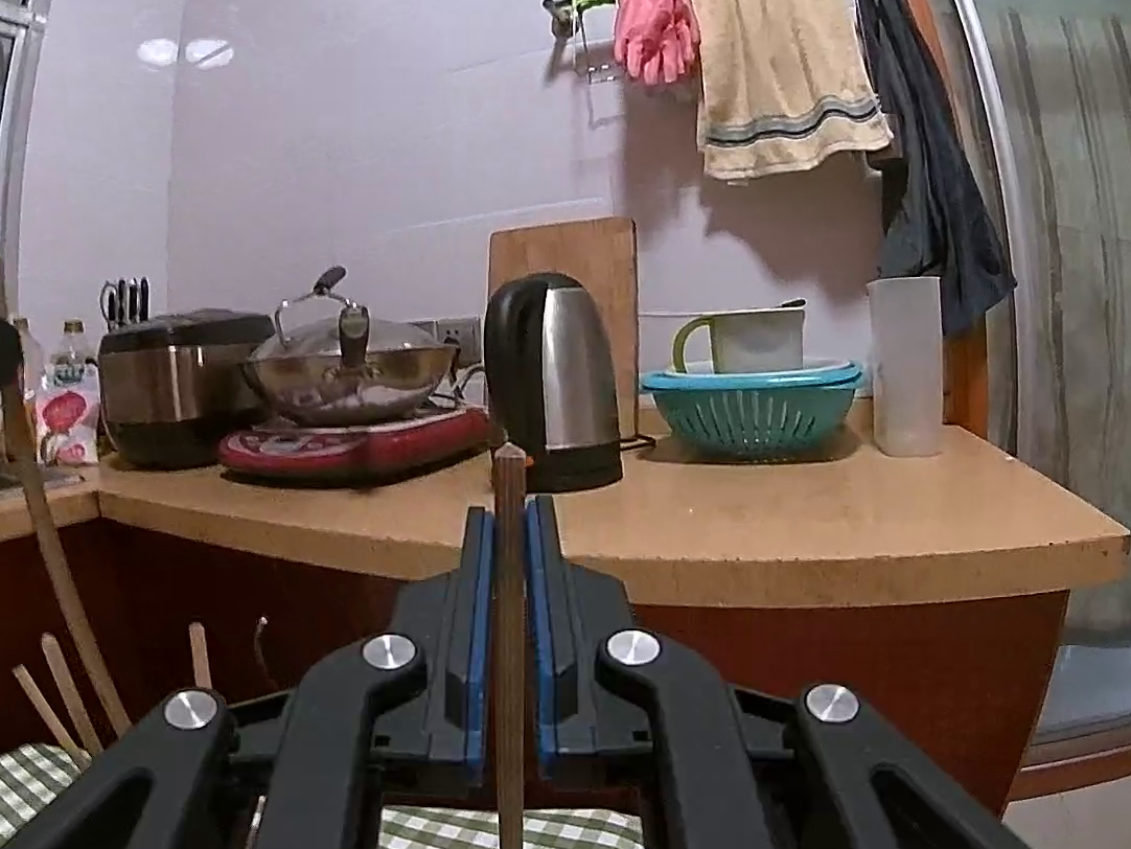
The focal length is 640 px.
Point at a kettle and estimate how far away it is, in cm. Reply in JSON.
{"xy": [551, 384], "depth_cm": 65.8}
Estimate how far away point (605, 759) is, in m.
0.065
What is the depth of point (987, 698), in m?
0.348
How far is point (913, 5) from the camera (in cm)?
75.9
